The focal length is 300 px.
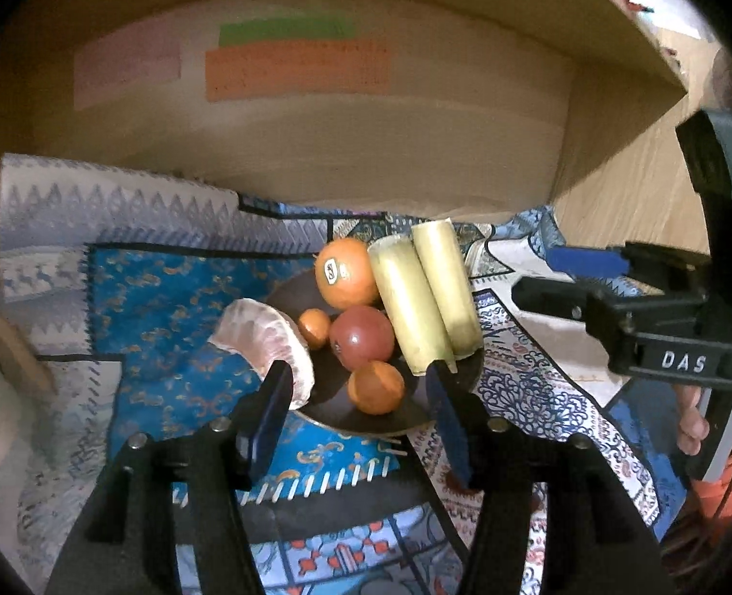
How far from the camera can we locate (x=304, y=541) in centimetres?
12.4

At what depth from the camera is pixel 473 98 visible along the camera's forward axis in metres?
0.303

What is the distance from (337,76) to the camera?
0.833ft

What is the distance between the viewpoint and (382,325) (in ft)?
0.705

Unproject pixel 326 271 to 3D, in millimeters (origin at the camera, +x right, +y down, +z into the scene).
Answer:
(-32, -21, 243)

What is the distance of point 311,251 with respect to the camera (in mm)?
338

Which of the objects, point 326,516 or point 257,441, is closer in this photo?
point 257,441

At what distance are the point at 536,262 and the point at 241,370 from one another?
42.3cm

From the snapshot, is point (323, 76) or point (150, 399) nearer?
point (150, 399)

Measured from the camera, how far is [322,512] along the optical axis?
0.466 ft

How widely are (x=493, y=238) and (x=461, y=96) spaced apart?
209mm

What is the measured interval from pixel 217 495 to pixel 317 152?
332 millimetres

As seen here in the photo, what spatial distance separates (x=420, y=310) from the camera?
215 mm

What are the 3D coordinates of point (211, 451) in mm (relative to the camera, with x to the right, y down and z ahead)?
(-40, 41, 63)

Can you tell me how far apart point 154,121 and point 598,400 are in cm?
52.4

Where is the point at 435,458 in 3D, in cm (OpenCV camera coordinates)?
(4.7, 10.9, 17.6)

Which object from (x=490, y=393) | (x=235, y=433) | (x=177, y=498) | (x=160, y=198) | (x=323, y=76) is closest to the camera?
(x=235, y=433)

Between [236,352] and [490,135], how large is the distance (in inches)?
15.82

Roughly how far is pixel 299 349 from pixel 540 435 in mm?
192

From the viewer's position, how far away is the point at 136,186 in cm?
15.5

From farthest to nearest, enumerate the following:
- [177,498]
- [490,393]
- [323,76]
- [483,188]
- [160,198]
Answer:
[483,188]
[323,76]
[490,393]
[160,198]
[177,498]

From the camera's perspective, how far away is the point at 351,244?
9.67 inches
